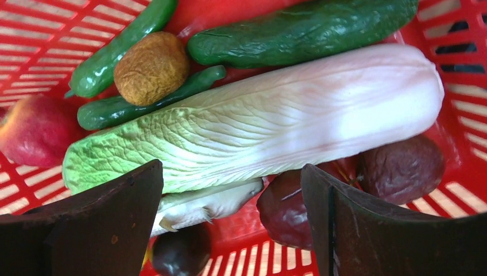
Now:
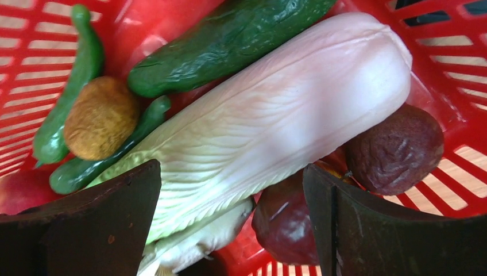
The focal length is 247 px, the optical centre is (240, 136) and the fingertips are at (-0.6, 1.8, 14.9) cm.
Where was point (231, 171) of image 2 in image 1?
[270, 145]
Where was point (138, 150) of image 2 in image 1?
[182, 106]
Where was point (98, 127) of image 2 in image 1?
[153, 75]
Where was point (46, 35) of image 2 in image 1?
out of view
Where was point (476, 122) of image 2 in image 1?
[469, 166]
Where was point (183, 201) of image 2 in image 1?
[217, 160]
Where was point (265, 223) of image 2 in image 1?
[275, 202]
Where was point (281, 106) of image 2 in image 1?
[332, 101]
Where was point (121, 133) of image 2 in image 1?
[169, 87]
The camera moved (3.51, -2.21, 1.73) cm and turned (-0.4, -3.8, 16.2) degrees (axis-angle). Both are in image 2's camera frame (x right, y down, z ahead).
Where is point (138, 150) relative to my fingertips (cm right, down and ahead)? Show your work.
In image 1: (182, 106)
Lens distortion: small
With the camera's turn undone = (182, 106) rotated by (0.4, 3.8, -16.2) degrees = (193, 120)
Disparity in x = 193 - 138 = 55 px
Pixels from centre = 193 - 240 = -47 px
Depth = (focal length * move right - pixels from centre * move ahead) / disparity = (247 * 3.51 - (-47) * 1.73) / 55 = (866.97 - (-81.31)) / 55 = 948.28 / 55 = 17.2 cm
Right of the camera = (x - centre x) * depth / focal length = (138 - 240) * 17.2 / 247 = -7.1 cm
Down from the camera = (y - centre y) * depth / focal length = (150 - 136) * 17.2 / 247 = 1.0 cm
From the fingertips = (right, down, depth) - fingertips = (-7.1, 1.0, 17.2) - (-0.6, 1.8, 14.9) = (-6.5, -0.8, 2.3) cm
Between the fingers? no
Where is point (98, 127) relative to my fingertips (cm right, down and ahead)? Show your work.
In image 1: (153, 75)
Lens distortion: small
With the camera's turn undone = (153, 75) rotated by (0.4, 3.8, -16.2) degrees = (157, 98)
Disparity in x = 157 - 98 = 59 px
Pixels from centre = 157 - 240 = -83 px
Depth = (focal length * move right - pixels from centre * move ahead) / disparity = (247 * 3.51 - (-83) * 1.73) / 59 = (866.97 - (-143.59)) / 59 = 1010.56 / 59 = 17.1 cm
Right of the camera ≈ -10.0 cm
Down from the camera ≈ -0.6 cm
From the fingertips = (right, down, depth) - fingertips = (-10.0, -0.6, 17.1) - (-0.6, 1.8, 14.9) = (-9.4, -2.4, 2.2) cm
Between the fingers? no
